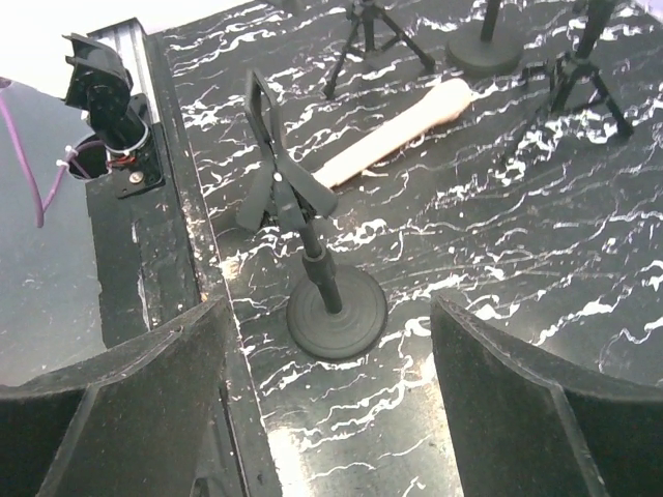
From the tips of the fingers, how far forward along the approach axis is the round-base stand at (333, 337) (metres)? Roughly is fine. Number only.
0.12
